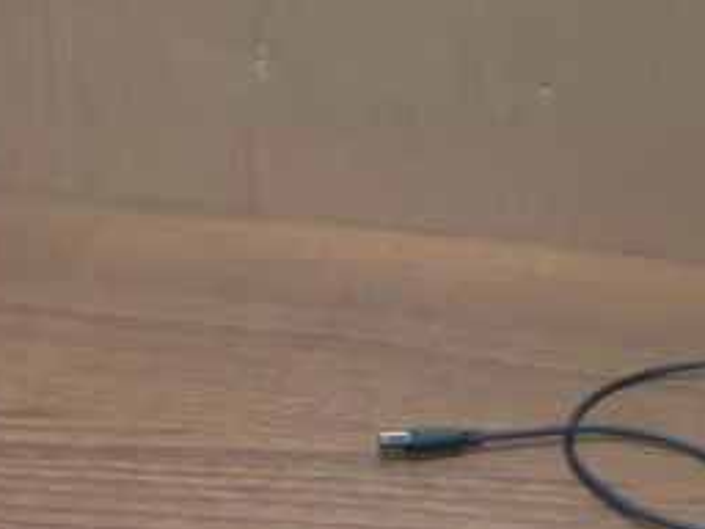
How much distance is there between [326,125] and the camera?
619 millimetres

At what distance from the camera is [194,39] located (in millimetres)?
611

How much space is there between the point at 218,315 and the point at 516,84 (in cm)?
24.5

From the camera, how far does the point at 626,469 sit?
40.3cm

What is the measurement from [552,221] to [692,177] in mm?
98

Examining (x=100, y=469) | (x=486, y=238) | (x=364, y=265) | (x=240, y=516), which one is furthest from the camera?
(x=486, y=238)

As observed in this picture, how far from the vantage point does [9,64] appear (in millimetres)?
641

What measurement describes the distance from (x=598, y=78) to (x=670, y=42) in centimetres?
4.9

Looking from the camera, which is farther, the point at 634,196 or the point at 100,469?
the point at 634,196

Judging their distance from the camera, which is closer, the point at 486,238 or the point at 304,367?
the point at 304,367

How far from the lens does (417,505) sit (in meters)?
0.377

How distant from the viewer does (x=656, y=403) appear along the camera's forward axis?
0.450 meters

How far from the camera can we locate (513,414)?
1.442 ft

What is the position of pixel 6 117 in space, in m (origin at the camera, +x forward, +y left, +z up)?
(0.657, 0.249, 0.106)

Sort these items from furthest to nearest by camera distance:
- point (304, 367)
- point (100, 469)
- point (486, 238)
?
point (486, 238), point (304, 367), point (100, 469)

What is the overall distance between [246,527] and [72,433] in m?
0.105

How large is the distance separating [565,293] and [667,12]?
187 millimetres

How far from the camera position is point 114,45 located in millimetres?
622

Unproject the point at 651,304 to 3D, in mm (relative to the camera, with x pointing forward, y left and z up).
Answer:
(548, -187, -25)

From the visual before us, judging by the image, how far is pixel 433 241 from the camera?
62.4 cm

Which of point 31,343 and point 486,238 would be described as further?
point 486,238

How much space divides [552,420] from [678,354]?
10.9 centimetres

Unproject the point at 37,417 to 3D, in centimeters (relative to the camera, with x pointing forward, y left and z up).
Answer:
(42.6, 14.7, -7.2)
